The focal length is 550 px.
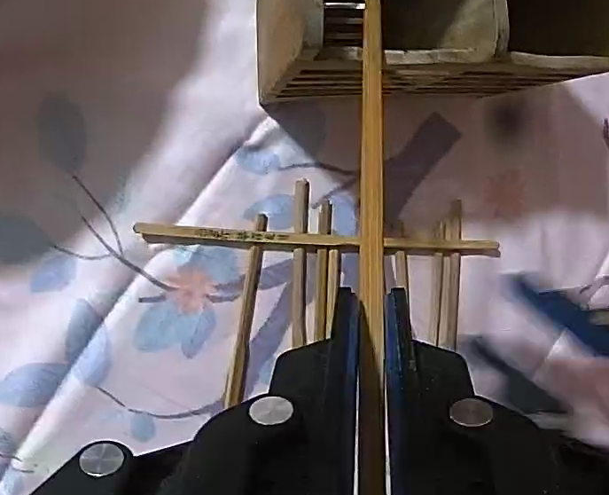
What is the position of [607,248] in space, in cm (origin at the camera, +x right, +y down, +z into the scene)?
(21.8, 0.7, 35.2)

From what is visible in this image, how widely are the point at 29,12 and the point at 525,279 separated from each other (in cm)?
34.3

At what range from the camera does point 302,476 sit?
0.247 feet

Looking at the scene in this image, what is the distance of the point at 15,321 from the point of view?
0.28 meters

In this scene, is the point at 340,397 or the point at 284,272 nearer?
the point at 340,397

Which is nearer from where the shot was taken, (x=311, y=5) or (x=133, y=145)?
(x=311, y=5)

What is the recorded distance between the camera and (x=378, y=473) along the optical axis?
12.0 centimetres

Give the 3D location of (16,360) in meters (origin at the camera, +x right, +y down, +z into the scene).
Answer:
(-0.167, 0.070, 0.281)

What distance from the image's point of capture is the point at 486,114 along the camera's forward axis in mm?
315

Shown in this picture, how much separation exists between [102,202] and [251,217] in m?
0.08

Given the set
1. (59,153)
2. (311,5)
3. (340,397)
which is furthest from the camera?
(59,153)

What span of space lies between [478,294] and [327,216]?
11.2 cm

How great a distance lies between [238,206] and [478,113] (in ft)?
0.51

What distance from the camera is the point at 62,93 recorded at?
0.866ft

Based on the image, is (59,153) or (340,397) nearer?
(340,397)

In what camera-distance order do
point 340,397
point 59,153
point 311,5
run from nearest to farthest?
1. point 340,397
2. point 311,5
3. point 59,153

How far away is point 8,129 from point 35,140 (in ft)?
0.06

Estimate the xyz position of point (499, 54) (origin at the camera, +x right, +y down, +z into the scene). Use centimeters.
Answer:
(6.8, -6.7, 17.5)

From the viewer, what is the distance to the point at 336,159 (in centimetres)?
30.1

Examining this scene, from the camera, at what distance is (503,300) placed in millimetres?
338

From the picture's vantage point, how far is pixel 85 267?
28.2 centimetres

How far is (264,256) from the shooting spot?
302 mm

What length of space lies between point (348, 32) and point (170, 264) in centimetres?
16.9
